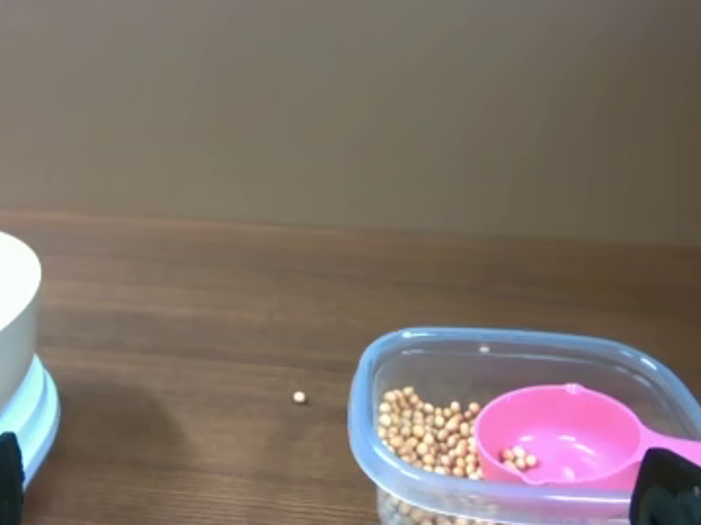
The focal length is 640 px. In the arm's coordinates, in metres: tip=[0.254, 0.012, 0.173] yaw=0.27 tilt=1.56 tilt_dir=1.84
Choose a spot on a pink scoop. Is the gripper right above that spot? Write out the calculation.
Pink scoop: pixel (567, 422)
Spot straight below the gripper: below the image
Error right in the image ≈ 0.122 m
Error up in the image ≈ 0.174 m
Image right, in the arm's axes = (cos(yaw), sin(yaw)) = (cos(0.27), sin(0.27)) = (0.964, 0.267)
Image up, in the arm's axes = (-sin(yaw), cos(yaw)) = (-0.267, 0.964)
Move = error right × image right + error up × image up = 0.122 × (0.964, 0.267) + 0.174 × (-0.267, 0.964) = (0.071, 0.200) m
Goal = tip + move = (0.254, 0.012) + (0.071, 0.200) = (0.325, 0.212) m
Length of the move = √(0.071² + 0.200²) = 0.212 m
Lined up (within 0.02 m)? 0.212 ≥ 0.02, so no
